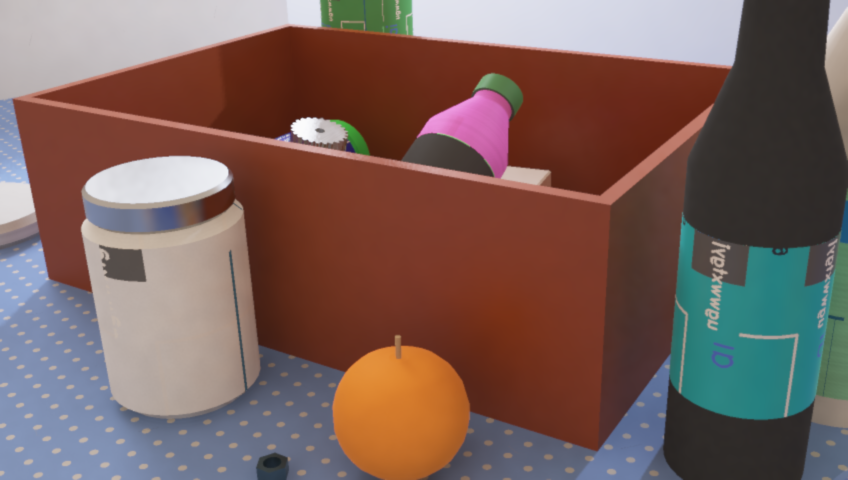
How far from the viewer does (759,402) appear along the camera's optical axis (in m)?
0.381

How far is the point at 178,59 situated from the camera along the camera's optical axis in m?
0.672

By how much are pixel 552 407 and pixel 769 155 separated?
0.156 metres

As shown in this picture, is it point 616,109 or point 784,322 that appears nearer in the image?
point 784,322

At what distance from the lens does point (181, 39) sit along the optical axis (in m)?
1.171

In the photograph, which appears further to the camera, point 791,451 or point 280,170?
point 280,170

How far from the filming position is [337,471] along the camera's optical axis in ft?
1.397

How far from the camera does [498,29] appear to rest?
9.307ft

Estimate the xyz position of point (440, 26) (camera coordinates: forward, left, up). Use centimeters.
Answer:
(283.6, -4.9, 63.3)

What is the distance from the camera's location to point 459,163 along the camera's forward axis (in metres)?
0.542

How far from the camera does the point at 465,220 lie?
428mm

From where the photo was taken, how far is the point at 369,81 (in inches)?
29.26

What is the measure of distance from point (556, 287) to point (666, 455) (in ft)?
0.299

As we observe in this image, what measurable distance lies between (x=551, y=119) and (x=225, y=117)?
0.805 ft

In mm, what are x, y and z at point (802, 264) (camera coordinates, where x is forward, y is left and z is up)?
(358, -142, -9)

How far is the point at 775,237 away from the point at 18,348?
1.336ft

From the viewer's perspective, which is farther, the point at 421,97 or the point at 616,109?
the point at 421,97

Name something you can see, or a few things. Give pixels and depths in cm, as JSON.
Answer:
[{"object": "jar", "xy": [171, 285], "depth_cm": 43.4}, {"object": "nut", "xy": [272, 467], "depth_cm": 42.8}]
